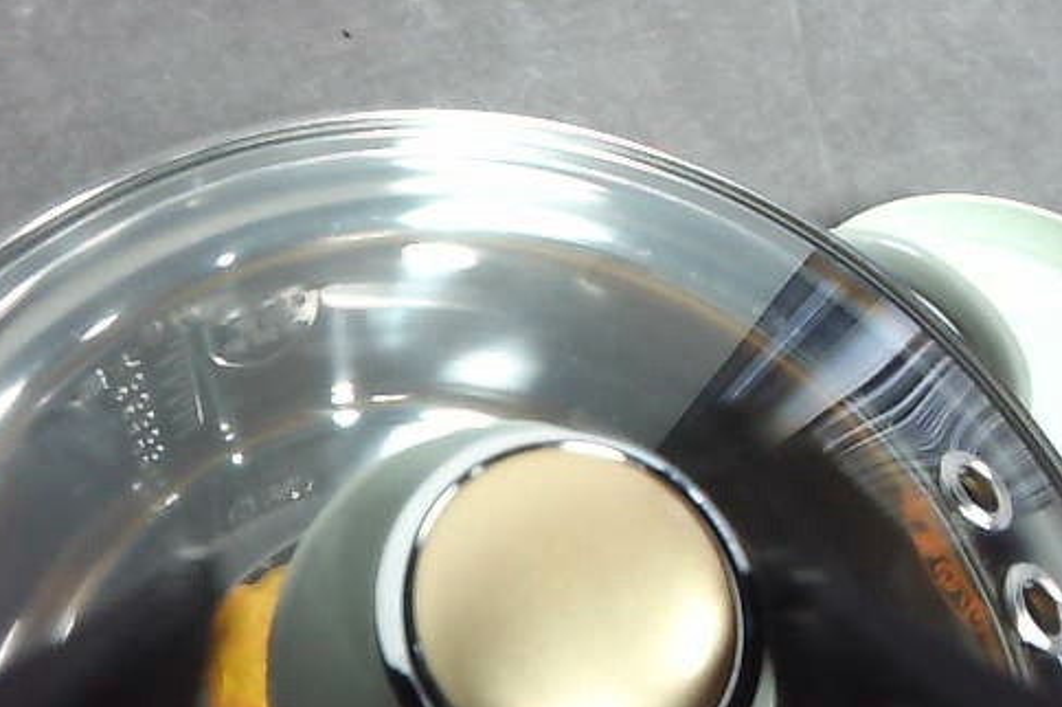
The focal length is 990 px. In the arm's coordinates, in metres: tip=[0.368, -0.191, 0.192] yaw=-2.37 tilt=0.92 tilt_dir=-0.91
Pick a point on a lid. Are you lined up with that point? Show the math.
Lid: pixel (161, 376)
Going straight down, the gripper lands at: (487, 580)
Gap right in the image ≈ -0.061 m
Gap up in the image ≈ 0.065 m
Image right, in the arm's axes = (cos(yaw), sin(yaw)) = (cos(-2.37), sin(-2.37)) = (-0.717, -0.697)
Image up, in the arm's axes = (-sin(yaw), cos(yaw)) = (0.697, -0.717)
Move = gap right × image right + gap up × image up = -0.061 × (-0.717, -0.697) + 0.065 × (0.697, -0.717) = (0.089, -0.004) m
Target = tip + move = (0.368, -0.191) + (0.089, -0.004) = (0.457, -0.195) m
Distance to move = √(0.089² + (-0.004)²) = 0.089 m
Lined up (within 0.02 m)? 0.089 ≥ 0.02, so no
